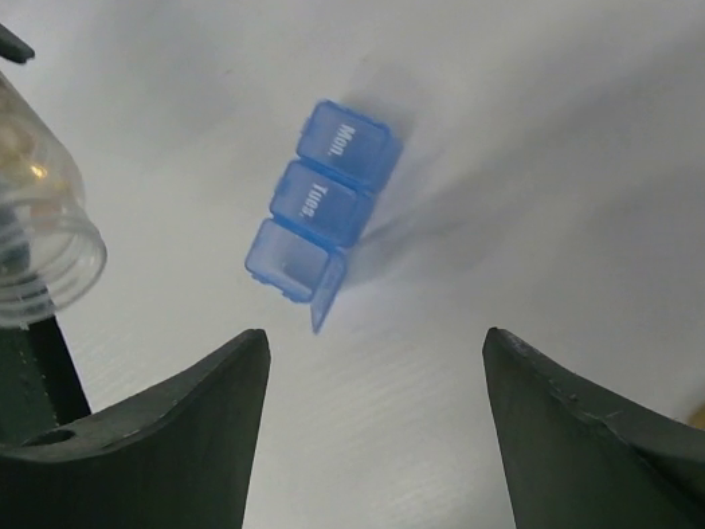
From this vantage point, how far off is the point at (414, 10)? The camera sees the point at (414, 10) at a depth of 24.6 cm.
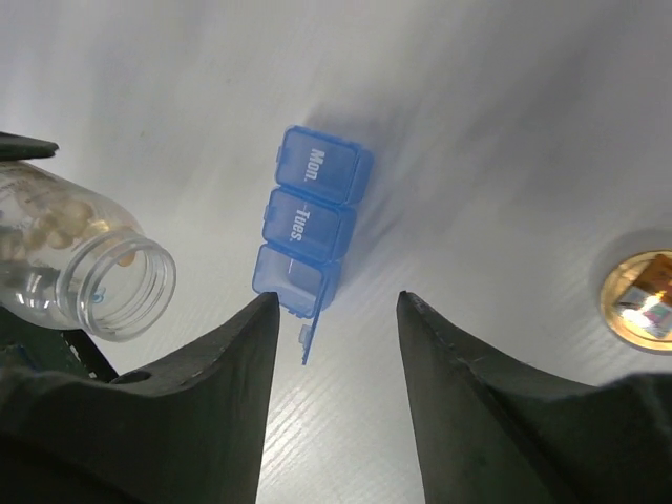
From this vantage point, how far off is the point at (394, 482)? The camera sees the point at (394, 482) at a depth of 21.5 cm.
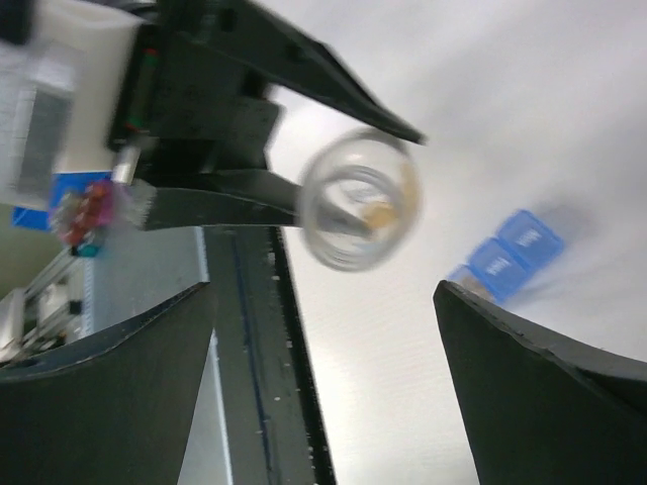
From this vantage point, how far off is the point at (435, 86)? The camera sees the point at (435, 86) at a depth of 36.8 cm.
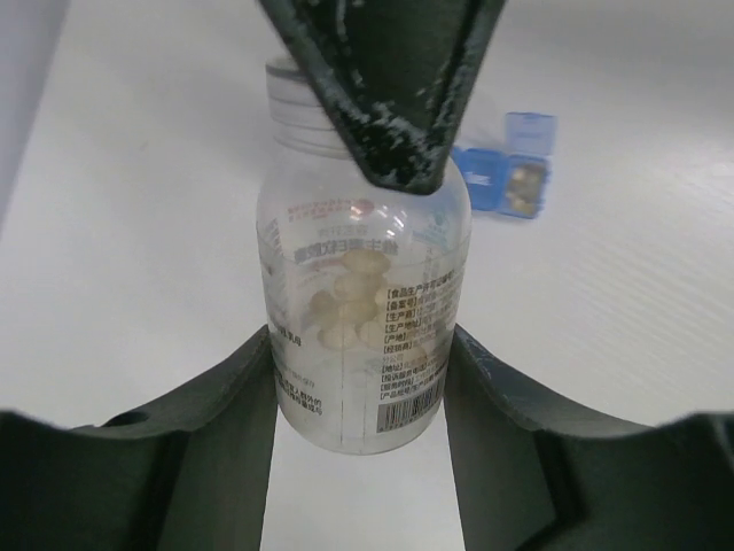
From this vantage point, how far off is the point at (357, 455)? The camera sees the point at (357, 455) at a depth of 12.6 cm.
